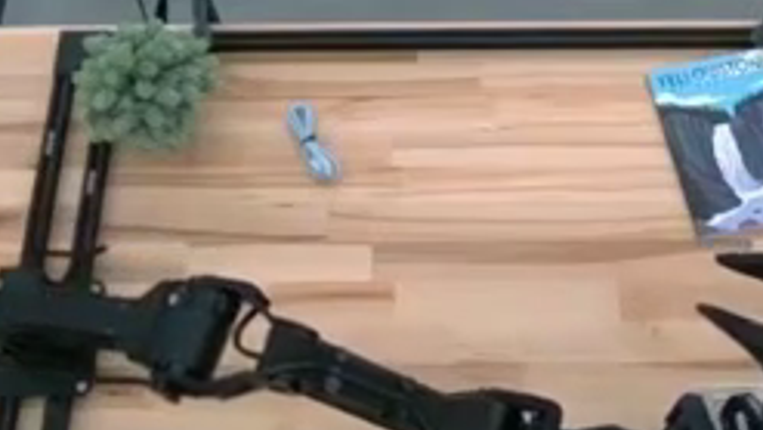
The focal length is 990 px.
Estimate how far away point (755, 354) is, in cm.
73.5
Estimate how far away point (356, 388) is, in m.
0.752
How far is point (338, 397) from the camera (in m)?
0.743
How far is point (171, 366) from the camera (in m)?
0.746
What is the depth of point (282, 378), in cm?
72.5
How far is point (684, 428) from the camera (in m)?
0.813
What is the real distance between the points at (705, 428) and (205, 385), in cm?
39.8
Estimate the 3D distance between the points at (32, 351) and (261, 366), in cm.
30.6
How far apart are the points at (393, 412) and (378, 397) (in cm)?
1.8
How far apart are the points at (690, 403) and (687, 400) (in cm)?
0.4
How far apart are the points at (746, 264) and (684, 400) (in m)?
0.142
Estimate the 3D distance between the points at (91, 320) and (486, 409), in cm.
34.0
